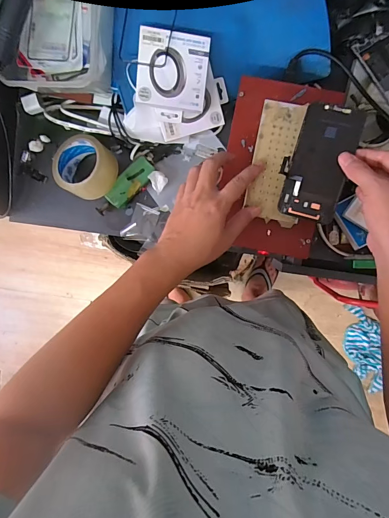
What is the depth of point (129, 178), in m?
0.580
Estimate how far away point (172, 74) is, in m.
0.494
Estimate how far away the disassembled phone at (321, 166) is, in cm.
42.7
